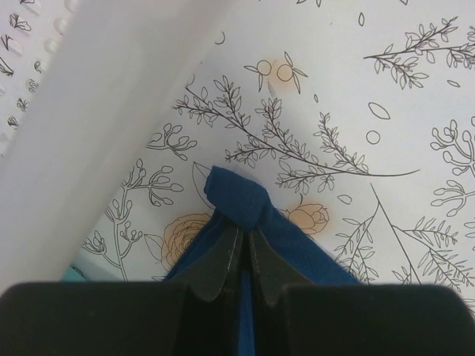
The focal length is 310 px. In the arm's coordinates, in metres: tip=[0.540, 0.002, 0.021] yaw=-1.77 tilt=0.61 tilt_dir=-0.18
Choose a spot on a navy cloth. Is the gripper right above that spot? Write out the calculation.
Navy cloth: at (241, 201)
Going straight down, the gripper lands at: (243, 230)
Error right in the image ≈ -0.001 m
Error up in the image ≈ 0.015 m
Image right, in the arm's axes = (cos(yaw), sin(yaw)) = (cos(-1.77), sin(-1.77)) = (-0.198, -0.980)
Image up, in the arm's axes = (-sin(yaw), cos(yaw)) = (0.980, -0.198)
Move = error right · image right + error up · image up = -0.001 · (-0.198, -0.980) + 0.015 · (0.980, -0.198) = (0.015, -0.002) m
Target = tip + move = (0.540, 0.002) + (0.015, -0.002) = (0.555, 0.000) m
Length of the move = √(0.015² + (-0.002)²) = 0.015 m
Lined up (within 0.02 m)? 0.015 < 0.02, so yes
